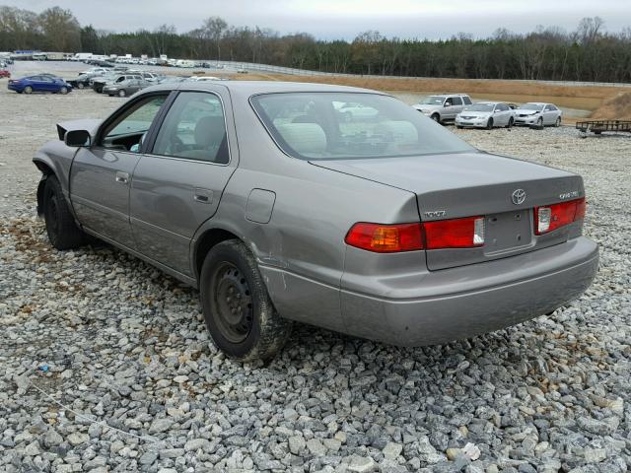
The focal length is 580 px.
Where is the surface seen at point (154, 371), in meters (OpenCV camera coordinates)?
(-0.93, 0.78, 3.35)

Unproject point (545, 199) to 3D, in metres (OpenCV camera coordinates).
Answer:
(1.19, -0.19, 3.01)

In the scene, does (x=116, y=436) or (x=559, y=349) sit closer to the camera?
(x=116, y=436)

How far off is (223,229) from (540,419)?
193cm

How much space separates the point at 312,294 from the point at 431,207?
2.28 feet

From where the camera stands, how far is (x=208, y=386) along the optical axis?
319 centimetres

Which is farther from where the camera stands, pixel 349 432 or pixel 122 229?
pixel 122 229

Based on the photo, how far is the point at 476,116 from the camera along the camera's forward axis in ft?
90.2

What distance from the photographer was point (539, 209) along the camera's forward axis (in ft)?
9.92

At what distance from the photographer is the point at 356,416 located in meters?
2.92

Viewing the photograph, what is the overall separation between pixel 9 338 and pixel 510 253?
3.11 m

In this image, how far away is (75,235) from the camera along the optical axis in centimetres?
541

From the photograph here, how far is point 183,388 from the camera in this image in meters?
3.18

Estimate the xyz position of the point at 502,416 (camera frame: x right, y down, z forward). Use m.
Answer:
(0.94, 0.91, 2.93)

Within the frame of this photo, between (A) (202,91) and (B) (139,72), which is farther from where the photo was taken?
(B) (139,72)

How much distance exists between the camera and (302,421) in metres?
2.86

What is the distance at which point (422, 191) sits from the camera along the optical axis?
259cm

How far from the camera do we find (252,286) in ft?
10.1

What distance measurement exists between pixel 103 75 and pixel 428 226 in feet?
173

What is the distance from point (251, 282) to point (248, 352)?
1.42 ft

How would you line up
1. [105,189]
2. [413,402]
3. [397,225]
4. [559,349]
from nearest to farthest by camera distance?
[397,225] → [413,402] → [559,349] → [105,189]

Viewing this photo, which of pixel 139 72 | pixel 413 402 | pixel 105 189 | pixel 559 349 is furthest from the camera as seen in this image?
pixel 139 72

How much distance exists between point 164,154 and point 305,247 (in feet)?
5.28
